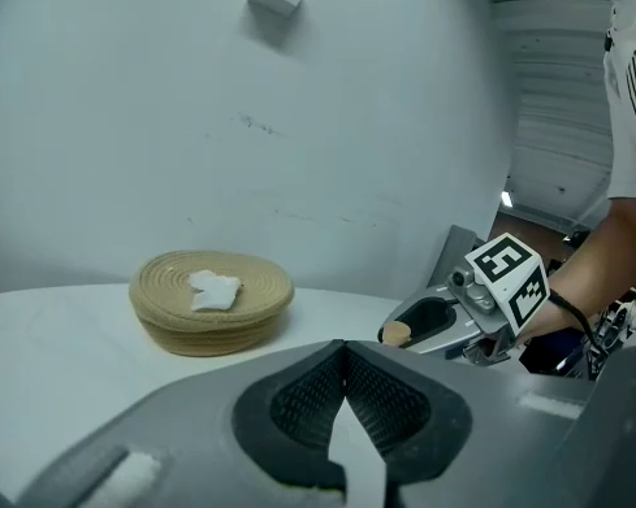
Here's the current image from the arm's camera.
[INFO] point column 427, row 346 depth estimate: 6.7 inches.
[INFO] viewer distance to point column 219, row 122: 11.0 inches.
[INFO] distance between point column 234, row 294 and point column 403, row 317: 8.3 inches.
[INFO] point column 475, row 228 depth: 44.1 inches.
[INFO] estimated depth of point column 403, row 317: 9.0 inches.
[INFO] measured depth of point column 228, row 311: 8.4 inches.
